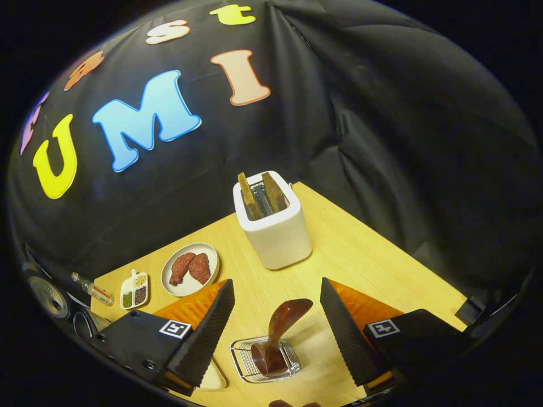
Find the distance between the spot at pixel 411,130 and the camera. Round it. 17 in.
Find the distance between the spot at pixel 392,147 and the camera. Round it. 22 in.
Find the distance between the spot at pixel 403,233 and the camera. Round it. 26 in.
Find the distance between the spot at pixel 136,289 and the camera. Round it. 16 in.
